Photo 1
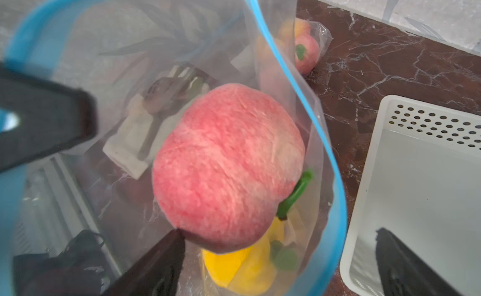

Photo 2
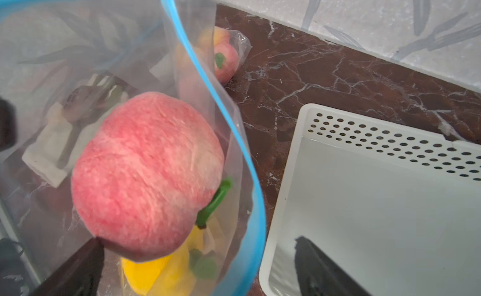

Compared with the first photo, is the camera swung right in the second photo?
Yes
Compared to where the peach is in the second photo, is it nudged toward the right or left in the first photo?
Right
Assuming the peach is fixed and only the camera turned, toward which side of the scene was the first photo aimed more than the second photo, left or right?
Left
